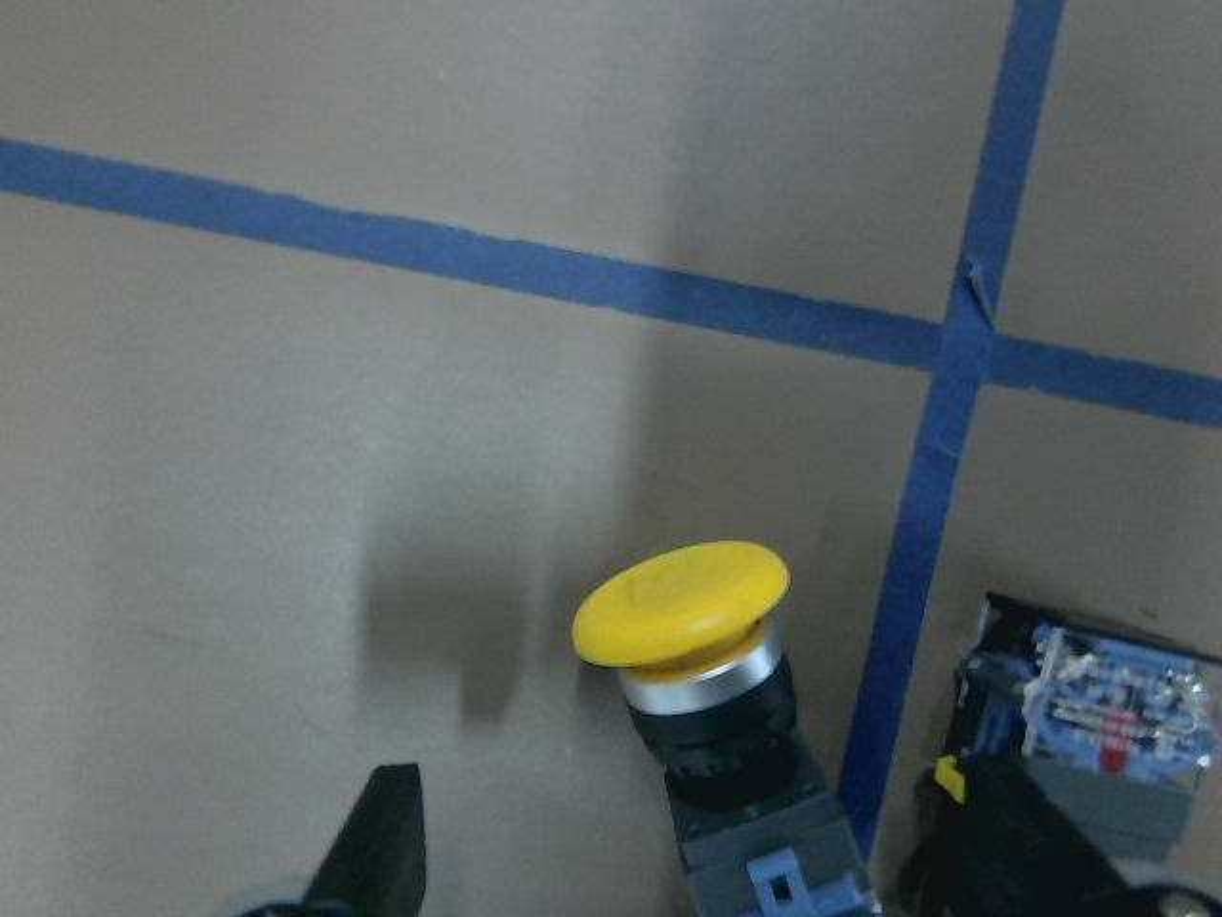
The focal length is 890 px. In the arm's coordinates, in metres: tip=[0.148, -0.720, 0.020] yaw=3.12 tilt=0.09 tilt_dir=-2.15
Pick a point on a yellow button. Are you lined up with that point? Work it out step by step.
Yellow button: at (684, 600)
Where the gripper would land: (685, 779)
Error right in the image ≈ -0.001 m
Error up in the image ≈ 0.035 m
Image right, in the arm's axes = (cos(yaw), sin(yaw)) = (cos(3.12), sin(3.12)) = (-1.000, 0.022)
Image up, in the arm's axes = (-sin(yaw), cos(yaw)) = (-0.022, -1.000)
Move = error right * image right + error up * image up = -0.001 * (-1.000, 0.022) + 0.035 * (-0.022, -1.000) = (0.000, -0.035) m
Goal = tip + move = (0.148, -0.720) + (0.000, -0.035) = (0.148, -0.755) m
Distance to move = sqrt(0.000^2 + (-0.035)^2) = 0.035 m
Lined up (within 0.02 m)? 0.035 >= 0.02, so no
